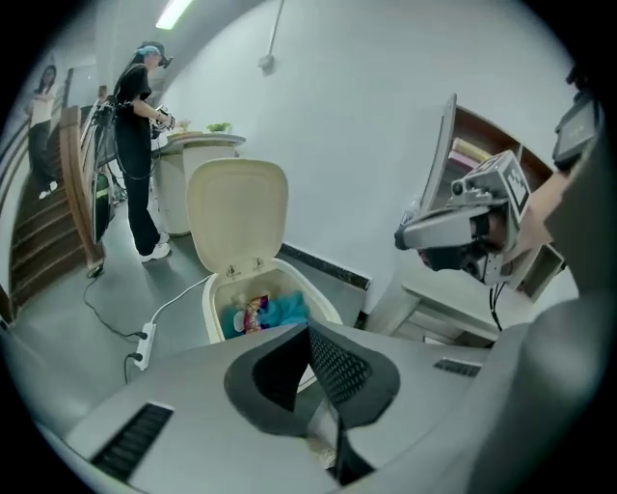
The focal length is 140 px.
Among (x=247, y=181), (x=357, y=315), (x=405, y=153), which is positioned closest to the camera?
(x=247, y=181)

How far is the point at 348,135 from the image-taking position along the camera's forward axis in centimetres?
57.6

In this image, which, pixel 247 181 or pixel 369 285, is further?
pixel 369 285

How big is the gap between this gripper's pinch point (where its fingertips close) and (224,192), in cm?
23.7

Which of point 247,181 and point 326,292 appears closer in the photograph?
point 247,181

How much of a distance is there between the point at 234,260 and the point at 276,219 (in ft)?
0.43

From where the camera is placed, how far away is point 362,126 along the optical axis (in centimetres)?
52.9

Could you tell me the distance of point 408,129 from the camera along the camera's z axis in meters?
0.45

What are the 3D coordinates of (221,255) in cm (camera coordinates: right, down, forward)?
(-18.3, 1.7, 27.7)

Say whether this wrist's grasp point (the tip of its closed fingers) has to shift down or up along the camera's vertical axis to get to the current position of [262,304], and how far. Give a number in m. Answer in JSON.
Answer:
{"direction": "down", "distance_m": 0.089}

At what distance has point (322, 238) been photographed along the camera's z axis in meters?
0.88

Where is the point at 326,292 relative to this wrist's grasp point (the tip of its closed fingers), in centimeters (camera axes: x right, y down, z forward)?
(9.4, 21.4, 71.7)

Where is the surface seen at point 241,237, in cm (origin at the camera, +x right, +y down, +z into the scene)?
(-14.2, -2.0, 29.0)

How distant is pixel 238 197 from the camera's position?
9.44 inches

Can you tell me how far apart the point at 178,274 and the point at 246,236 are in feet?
2.84

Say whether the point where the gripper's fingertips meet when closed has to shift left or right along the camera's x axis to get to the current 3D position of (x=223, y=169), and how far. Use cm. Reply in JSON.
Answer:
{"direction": "left", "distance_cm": 14.2}

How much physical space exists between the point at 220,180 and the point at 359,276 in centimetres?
83.8

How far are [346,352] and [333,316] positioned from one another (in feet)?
0.65

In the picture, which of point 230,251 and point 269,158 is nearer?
point 230,251

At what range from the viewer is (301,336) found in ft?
0.31

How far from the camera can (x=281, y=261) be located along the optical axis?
1.203 ft

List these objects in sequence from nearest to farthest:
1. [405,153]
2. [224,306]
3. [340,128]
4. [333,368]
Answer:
[333,368] < [224,306] < [405,153] < [340,128]

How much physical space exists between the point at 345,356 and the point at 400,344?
0.092 ft

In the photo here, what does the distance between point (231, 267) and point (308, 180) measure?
2.142ft

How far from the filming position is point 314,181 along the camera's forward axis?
0.76m

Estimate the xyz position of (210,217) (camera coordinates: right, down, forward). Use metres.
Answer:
(-0.173, -0.052, 0.226)

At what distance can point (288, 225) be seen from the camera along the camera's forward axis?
0.97m
